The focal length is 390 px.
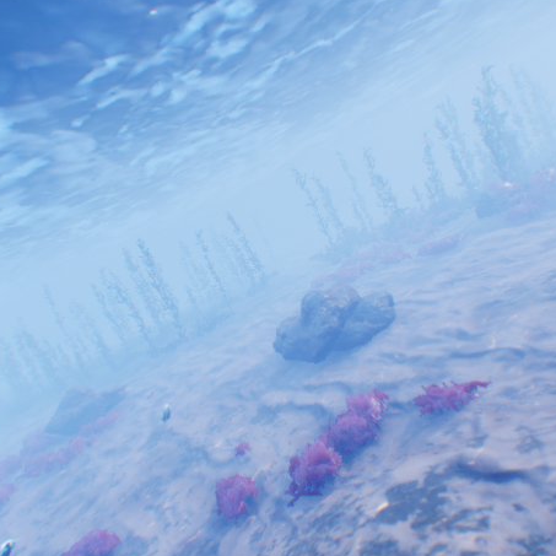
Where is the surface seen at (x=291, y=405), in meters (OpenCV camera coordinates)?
(0.42, 4.10, 12.78)

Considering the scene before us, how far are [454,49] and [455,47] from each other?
954 millimetres

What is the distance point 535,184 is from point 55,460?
27.0 m

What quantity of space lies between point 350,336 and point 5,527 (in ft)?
45.0

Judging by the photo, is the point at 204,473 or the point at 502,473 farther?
the point at 204,473

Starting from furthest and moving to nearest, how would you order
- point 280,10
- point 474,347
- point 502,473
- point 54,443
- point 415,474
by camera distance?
point 54,443
point 280,10
point 474,347
point 415,474
point 502,473

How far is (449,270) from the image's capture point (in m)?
17.9

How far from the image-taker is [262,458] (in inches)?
422

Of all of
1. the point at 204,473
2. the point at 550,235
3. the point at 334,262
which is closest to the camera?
the point at 204,473

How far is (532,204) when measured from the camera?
20.4m

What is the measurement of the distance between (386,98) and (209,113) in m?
32.9

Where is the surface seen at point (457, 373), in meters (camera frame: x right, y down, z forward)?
(4.46, 2.38, 9.90)

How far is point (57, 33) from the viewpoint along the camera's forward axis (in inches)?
413

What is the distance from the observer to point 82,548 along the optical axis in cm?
981

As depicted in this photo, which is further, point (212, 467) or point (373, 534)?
point (212, 467)

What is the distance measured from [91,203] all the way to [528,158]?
118 feet

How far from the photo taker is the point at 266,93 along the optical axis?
2423cm

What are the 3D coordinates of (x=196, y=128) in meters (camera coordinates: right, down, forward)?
(-5.15, -9.50, 24.58)

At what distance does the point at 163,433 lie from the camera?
15.2 meters

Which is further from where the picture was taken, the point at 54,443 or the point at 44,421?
the point at 44,421

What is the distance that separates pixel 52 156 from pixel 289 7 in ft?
41.5

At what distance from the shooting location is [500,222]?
70.1ft

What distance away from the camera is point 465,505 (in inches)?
202
